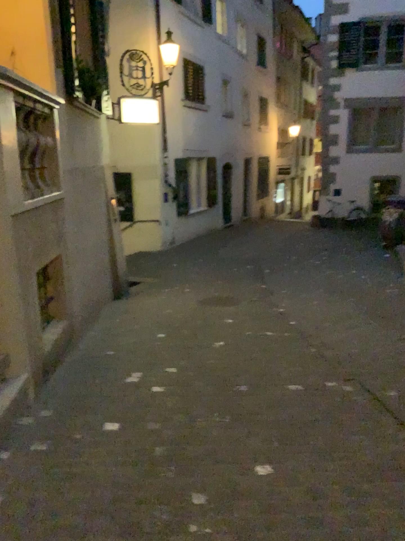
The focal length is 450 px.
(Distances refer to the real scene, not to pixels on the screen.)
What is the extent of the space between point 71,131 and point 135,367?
2.59 m

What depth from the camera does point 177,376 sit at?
380cm

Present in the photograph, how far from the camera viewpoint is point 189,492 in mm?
2244

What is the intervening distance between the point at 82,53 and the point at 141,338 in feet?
9.96

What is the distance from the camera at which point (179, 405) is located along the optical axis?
3.23m

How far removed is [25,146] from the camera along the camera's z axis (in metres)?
3.13

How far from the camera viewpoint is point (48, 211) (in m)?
3.86

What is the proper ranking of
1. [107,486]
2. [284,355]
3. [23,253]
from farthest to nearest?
[284,355], [23,253], [107,486]

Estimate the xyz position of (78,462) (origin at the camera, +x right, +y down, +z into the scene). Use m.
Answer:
(-0.68, 1.09, 2.49)

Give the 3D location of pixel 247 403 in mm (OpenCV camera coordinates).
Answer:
(329, 1011, 3281)

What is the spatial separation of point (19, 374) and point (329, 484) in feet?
6.75

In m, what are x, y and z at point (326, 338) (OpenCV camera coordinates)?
(1.36, 0.79, 4.88)

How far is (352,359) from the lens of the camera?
14.0ft

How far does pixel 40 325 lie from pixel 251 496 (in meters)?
2.50

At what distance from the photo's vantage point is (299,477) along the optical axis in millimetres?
2375

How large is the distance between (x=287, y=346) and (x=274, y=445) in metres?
1.99

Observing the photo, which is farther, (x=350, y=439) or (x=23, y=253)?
(x=23, y=253)

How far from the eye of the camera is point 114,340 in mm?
4758

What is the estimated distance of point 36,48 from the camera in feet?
13.5

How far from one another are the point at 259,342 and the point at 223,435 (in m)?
2.00

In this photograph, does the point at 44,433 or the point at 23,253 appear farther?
the point at 23,253

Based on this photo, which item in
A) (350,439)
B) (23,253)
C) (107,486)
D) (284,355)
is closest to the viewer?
(107,486)
